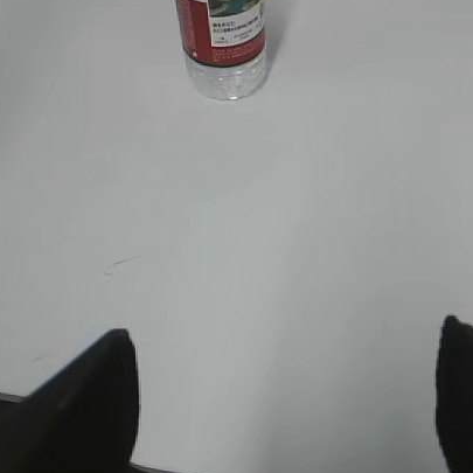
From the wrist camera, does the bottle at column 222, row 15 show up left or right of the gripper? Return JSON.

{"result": "left"}

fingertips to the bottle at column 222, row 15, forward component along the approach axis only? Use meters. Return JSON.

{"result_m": 0.327}

